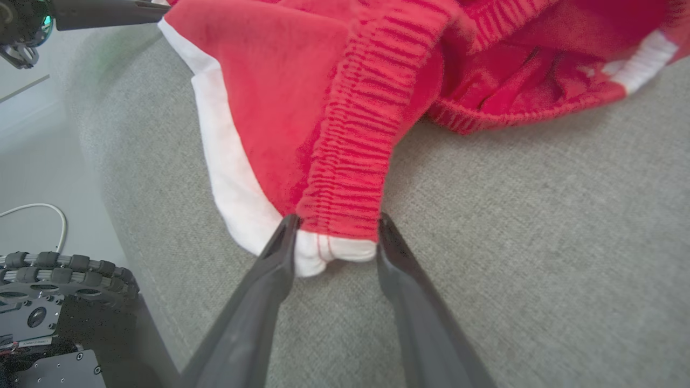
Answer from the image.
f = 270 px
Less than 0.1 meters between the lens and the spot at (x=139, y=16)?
No

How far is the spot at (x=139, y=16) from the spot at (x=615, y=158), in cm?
30.8 centimeters

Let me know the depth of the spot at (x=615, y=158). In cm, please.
9.8 centimeters

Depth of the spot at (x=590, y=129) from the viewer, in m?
0.104 meters

